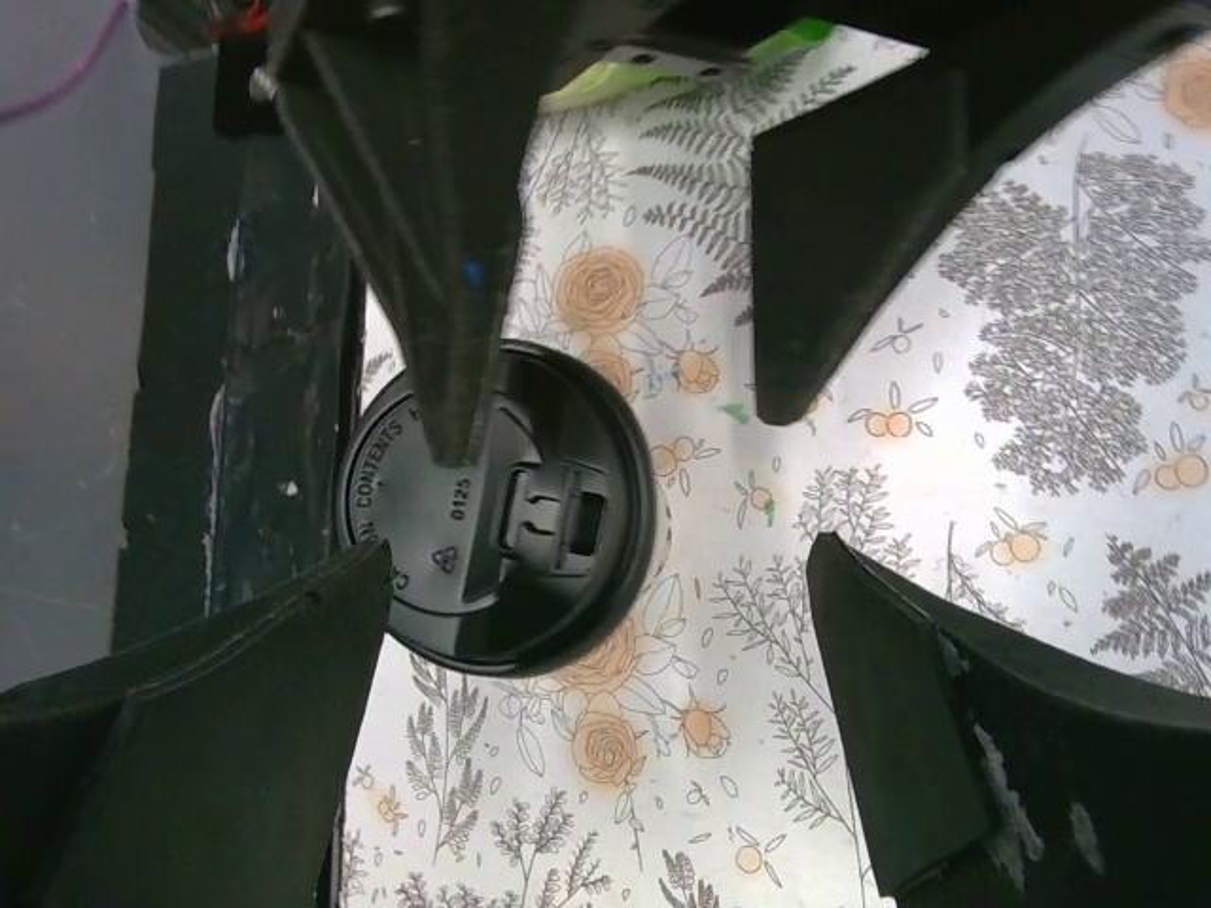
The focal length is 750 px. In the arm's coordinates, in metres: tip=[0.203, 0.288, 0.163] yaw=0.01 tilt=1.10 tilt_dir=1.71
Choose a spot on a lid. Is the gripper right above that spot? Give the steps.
Lid: pixel (502, 511)
Spot straight below the gripper: (638, 569)
Offset right in the image ≈ -0.033 m
Offset up in the image ≈ 0.014 m
Image right, in the arm's axes = (cos(yaw), sin(yaw)) = (cos(0.01), sin(0.01)) = (1.000, 0.010)
Image up, in the arm's axes = (-sin(yaw), cos(yaw)) = (-0.010, 1.000)
Move = offset right × image right + offset up × image up = -0.033 × (1.000, 0.010) + 0.014 × (-0.010, 1.000) = (-0.033, 0.014) m
New position = tip + move = (0.203, 0.288) + (-0.033, 0.014) = (0.170, 0.302) m
Length of the move = √((-0.033)² + 0.014²) = 0.036 m
Lined up (within 0.02 m)? 0.036 ≥ 0.02, so no
